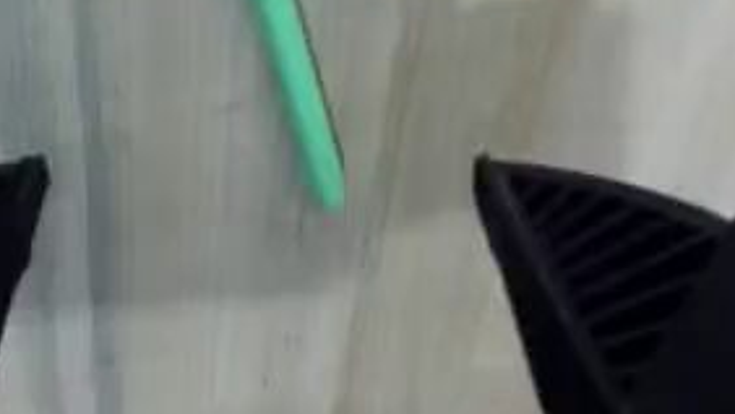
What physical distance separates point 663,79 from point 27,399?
0.244 metres

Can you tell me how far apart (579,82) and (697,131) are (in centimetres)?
4.3

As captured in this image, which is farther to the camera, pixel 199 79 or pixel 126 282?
pixel 126 282

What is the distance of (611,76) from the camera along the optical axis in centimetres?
28.3

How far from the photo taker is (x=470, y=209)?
0.311m

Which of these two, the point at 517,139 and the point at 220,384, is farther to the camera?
the point at 220,384

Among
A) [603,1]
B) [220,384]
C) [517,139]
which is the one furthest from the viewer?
[220,384]

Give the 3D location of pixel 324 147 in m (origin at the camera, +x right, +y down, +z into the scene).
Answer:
(-0.013, -0.018, 0.278)

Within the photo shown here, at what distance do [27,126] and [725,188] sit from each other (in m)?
0.217

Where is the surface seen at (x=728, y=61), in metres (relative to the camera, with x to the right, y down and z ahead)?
(0.102, -0.043, 0.284)

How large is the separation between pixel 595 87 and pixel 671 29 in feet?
0.085

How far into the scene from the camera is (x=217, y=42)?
26.0 cm

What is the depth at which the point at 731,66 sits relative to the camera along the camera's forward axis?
286 mm

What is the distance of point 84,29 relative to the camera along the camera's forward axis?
25.2 centimetres

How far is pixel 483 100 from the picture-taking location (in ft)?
0.929

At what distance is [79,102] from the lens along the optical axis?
267 millimetres

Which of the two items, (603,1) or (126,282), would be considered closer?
(603,1)

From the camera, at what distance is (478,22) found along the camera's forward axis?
10.47 inches

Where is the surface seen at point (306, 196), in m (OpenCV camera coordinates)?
(-0.019, -0.003, 0.299)

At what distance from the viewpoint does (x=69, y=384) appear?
34.4 centimetres

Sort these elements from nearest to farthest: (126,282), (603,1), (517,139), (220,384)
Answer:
(603,1)
(517,139)
(126,282)
(220,384)

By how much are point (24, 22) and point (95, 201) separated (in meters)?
0.066

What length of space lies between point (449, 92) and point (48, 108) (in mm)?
117
